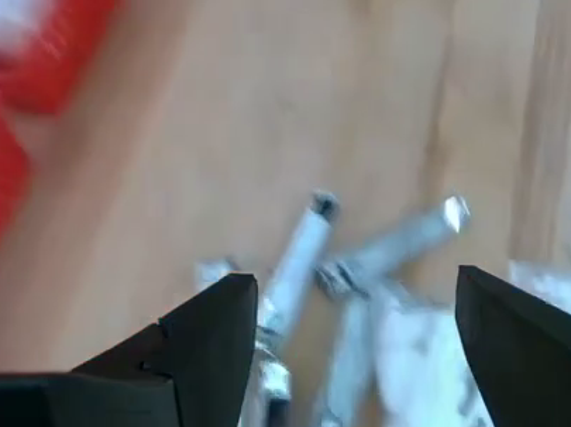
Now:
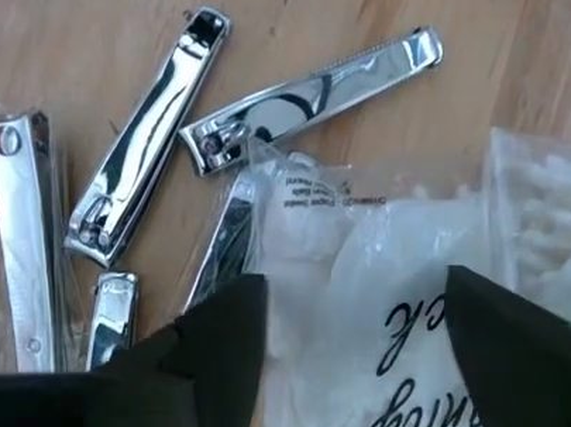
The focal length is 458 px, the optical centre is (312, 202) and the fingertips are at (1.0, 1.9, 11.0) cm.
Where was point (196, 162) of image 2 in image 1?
[327, 289]
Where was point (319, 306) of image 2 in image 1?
[420, 377]
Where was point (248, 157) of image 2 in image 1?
[361, 285]
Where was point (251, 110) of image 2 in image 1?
[361, 257]
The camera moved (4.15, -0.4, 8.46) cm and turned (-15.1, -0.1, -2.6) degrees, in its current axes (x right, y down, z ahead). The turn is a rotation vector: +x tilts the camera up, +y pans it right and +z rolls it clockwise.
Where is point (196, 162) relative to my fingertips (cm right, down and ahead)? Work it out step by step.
Same point in image 1: (327, 289)
Lens distortion: small
With the camera's turn undone = (327, 289) rotated by (15.1, 0.1, 2.6) degrees = (326, 168)
Shift in x = 326 − 196 = 130 px
Pixels from centre = 326 − 312 = 14 px
Depth = (focal length × move right − pixels from centre × move ahead) / shift = (458 × 4.15 − 14 × 8.46) / 130 = (1900.7 − 118.44) / 130 = 1782.26 / 130 = 13.7 cm
Right of the camera = (x − centre x) × depth / focal length = (196 − 312) × 13.7 / 458 = -3.5 cm
Down from the camera = (y − centre y) × depth / focal length = (162 − 202) × 13.7 / 458 = -1.2 cm
From the fingertips = (right, down, depth) − fingertips = (-3.5, -1.2, 13.7) − (1.0, 1.9, 11.0) = (-4.5, -3.1, 2.7) cm
Would the fingertips close on that exact spot? no
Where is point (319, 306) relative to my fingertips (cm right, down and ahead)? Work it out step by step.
Same point in image 1: (420, 377)
Lens distortion: small
With the camera's turn undone = (420, 377) rotated by (15.1, 0.1, 2.6) degrees = (409, 253)
Shift in x = 409 − 319 = 90 px
Pixels from centre = 409 − 312 = 97 px
Depth = (focal length × move right − pixels from centre × move ahead) / shift = (458 × 4.15 − 97 × 8.46) / 90 = (1900.7 − 820.62) / 90 = 1080.08 / 90 = 12.0 cm
Right of the camera = (x − centre x) × depth / focal length = (319 − 312) × 12.0 / 458 = 0.2 cm
Down from the camera = (y − centre y) × depth / focal length = (306 − 202) × 12.0 / 458 = 2.7 cm
From the fingertips = (right, down, depth) − fingertips = (0.2, 2.7, 12.0) − (1.0, 1.9, 11.0) = (-0.8, 0.8, 1.0) cm
Would the fingertips close on that exact spot? maybe
